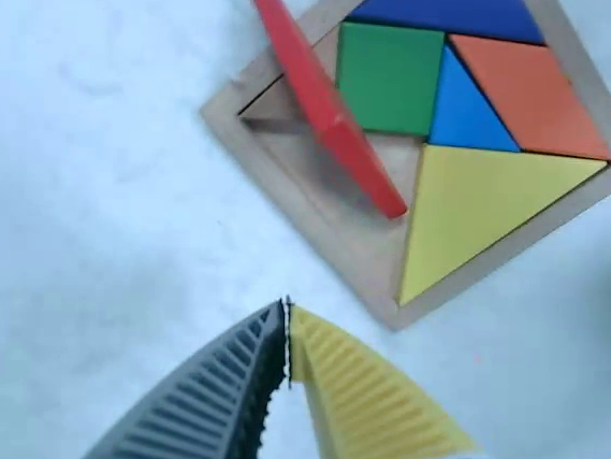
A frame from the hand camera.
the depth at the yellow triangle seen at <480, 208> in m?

0.192

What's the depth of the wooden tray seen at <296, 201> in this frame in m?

0.198

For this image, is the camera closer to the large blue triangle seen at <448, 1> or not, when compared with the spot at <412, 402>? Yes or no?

No

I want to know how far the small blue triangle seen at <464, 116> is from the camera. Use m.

0.177

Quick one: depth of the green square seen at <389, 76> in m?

0.172

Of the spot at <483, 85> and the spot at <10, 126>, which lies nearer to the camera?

spot at <483, 85>

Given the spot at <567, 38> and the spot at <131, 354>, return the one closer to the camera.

spot at <567, 38>

